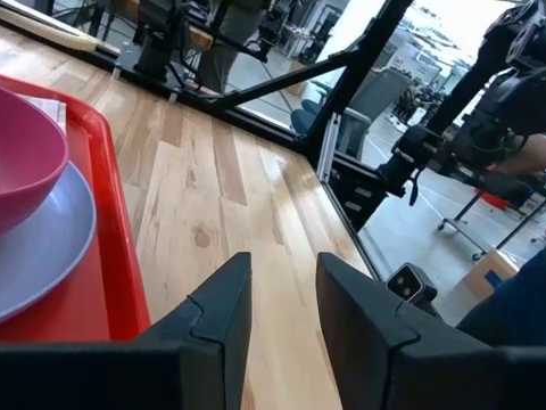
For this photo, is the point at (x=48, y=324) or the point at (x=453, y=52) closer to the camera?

the point at (x=48, y=324)

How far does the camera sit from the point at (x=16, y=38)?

58.6 cm

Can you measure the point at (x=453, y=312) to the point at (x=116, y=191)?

279.4 cm

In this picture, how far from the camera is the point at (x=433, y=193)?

456.0 cm

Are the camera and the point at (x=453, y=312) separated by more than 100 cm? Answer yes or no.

yes

